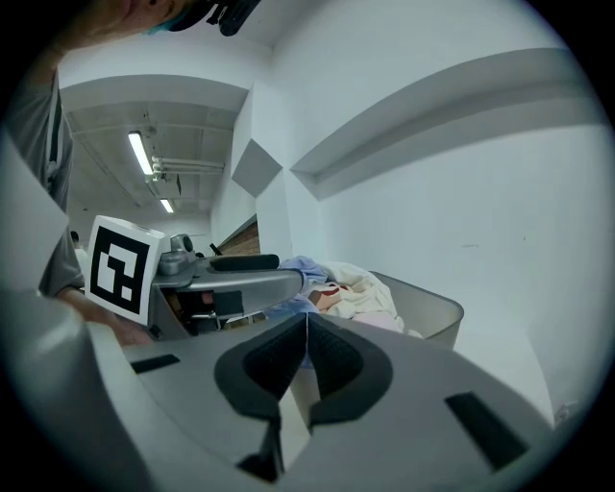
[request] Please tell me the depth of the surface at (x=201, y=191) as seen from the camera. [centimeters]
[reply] 336.6
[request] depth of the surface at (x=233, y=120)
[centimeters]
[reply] 161.2
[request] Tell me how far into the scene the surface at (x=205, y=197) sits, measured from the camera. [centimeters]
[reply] 371.4
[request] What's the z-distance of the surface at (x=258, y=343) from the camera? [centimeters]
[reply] 6.4
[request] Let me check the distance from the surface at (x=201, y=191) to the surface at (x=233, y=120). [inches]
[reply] 101.3
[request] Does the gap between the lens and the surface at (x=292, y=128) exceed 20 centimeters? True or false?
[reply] true
